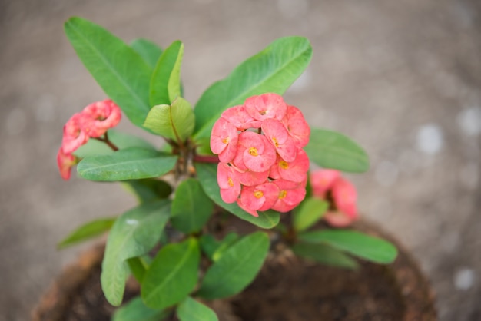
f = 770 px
closest to lens, the pink flower cluster @ (261,154) or the pink flower @ (336,196)	pink flower cluster
the pink flower @ (336,196) width estimate (inches)	1.1
the green leaf @ (254,80) camera range (inches)	16.1
gripper opening for the pink flower cluster @ (261,154) (inches)	2.1
length of the pink flower @ (336,196) (inches)	1.5
